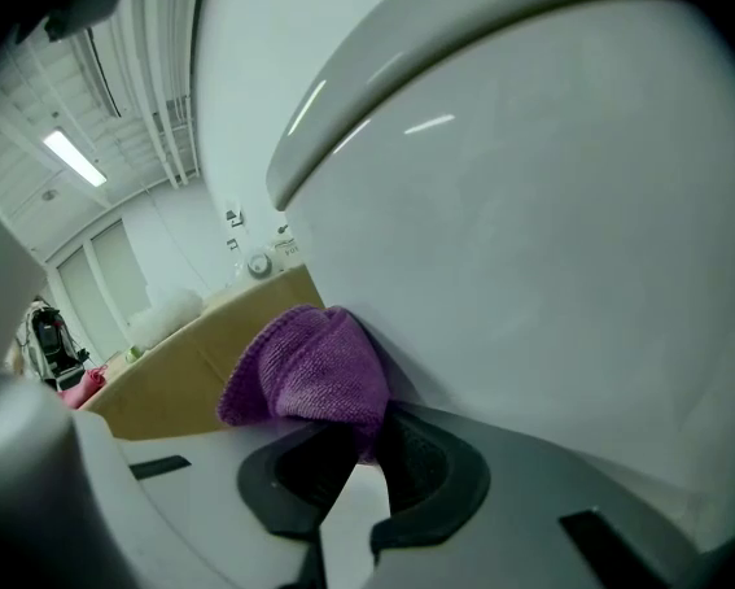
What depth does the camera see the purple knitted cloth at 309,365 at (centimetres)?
around 8.8 centimetres

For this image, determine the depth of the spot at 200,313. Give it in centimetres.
around 24.7 centimetres

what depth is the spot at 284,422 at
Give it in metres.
around 0.074 metres

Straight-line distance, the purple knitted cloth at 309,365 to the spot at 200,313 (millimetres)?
around 277 millimetres

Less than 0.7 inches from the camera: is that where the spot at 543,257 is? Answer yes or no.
no

